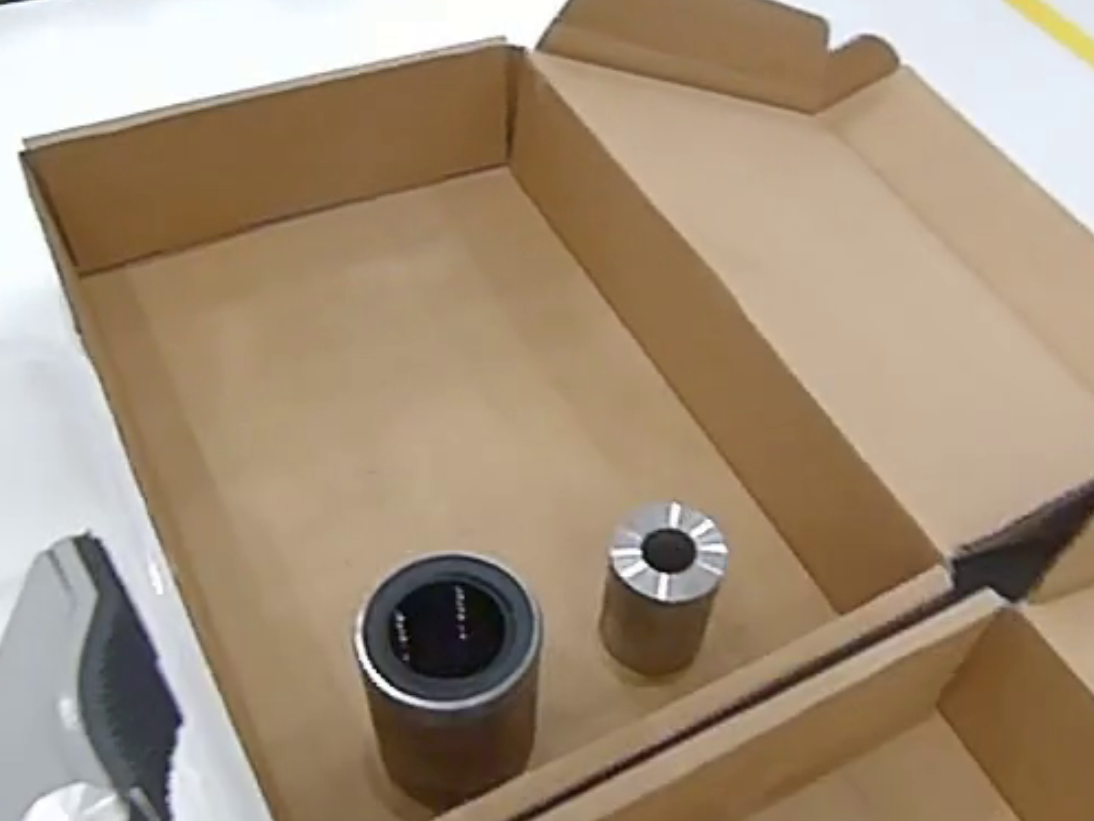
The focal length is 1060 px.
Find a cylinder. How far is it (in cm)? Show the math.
Location: (450, 632)
Edge pixels: (362, 680), (535, 680)
Size in pixels = 535 - 362 = 173 px
Actual size ~ 4.6 cm
Distance from the camera = focal length * actual size / size in pixels = 1060 * 4.6 / 173 = 28.2 cm
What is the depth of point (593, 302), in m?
0.47
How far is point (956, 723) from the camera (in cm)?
36.8
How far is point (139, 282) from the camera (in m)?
0.45
